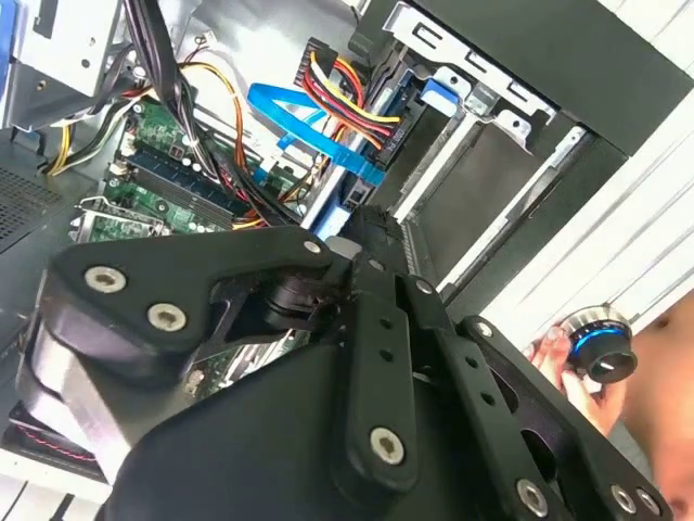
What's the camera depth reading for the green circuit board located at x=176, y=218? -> 38.3 centimeters
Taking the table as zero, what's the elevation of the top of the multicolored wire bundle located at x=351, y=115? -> 15.8 centimeters
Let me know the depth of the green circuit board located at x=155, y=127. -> 34.2 centimeters
